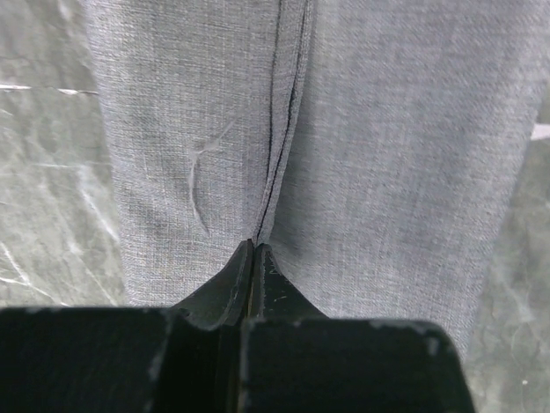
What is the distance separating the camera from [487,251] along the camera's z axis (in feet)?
0.459

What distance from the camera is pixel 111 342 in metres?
0.032

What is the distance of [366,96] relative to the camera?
131 millimetres

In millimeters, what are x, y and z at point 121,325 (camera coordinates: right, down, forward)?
(-15, 11, 33)

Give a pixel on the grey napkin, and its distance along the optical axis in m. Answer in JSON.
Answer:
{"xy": [405, 156], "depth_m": 0.136}

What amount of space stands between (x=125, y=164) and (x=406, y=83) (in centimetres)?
11.9

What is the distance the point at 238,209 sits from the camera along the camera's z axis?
0.153 m

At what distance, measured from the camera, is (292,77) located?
13.2cm

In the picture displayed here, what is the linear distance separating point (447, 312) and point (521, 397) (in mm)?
77

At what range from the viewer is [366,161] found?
140mm

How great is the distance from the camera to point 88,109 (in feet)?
0.507

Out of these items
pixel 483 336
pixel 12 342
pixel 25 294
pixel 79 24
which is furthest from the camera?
pixel 25 294

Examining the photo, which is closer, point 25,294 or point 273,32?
point 273,32

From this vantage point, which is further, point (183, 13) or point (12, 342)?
point (183, 13)

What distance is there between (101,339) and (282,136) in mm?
117

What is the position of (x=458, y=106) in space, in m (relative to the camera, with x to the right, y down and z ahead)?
(0.067, -0.036, 0.126)

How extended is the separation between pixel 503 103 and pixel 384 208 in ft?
0.184

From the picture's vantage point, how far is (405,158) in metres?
0.137
